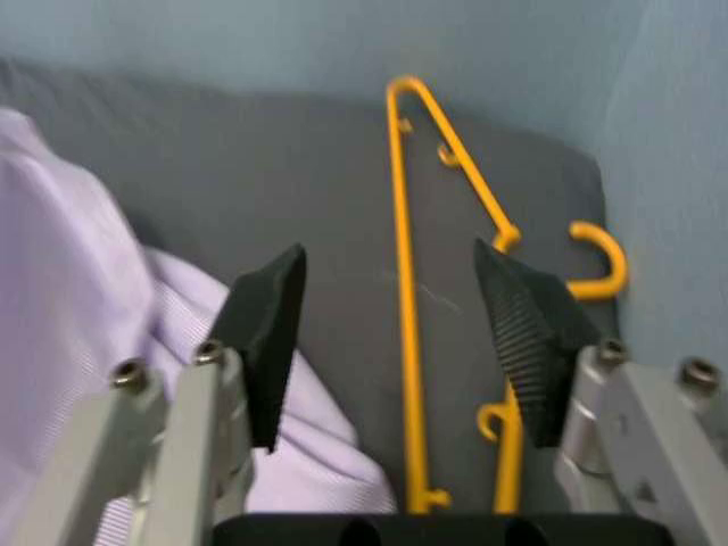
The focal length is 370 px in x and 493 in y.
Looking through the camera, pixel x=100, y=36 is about 53.5 cm away.
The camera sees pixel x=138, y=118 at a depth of 50.3 cm.
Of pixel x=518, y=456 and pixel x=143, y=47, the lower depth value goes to pixel x=518, y=456.
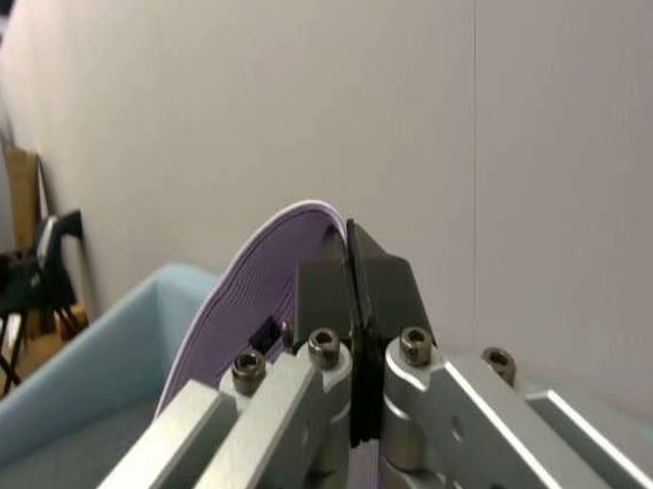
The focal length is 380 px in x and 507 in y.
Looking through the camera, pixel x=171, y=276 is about 137.8 cm away.
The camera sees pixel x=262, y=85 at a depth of 94.9 cm.
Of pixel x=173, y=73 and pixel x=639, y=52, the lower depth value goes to pixel x=639, y=52.
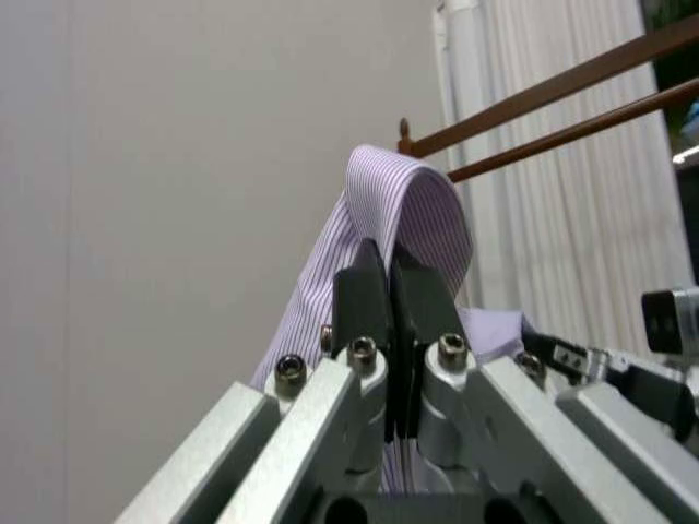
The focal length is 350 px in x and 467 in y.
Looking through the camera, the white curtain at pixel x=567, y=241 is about 122.4 cm away.
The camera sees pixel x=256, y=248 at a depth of 67.4 cm.
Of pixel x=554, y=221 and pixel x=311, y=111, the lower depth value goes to pixel x=311, y=111.
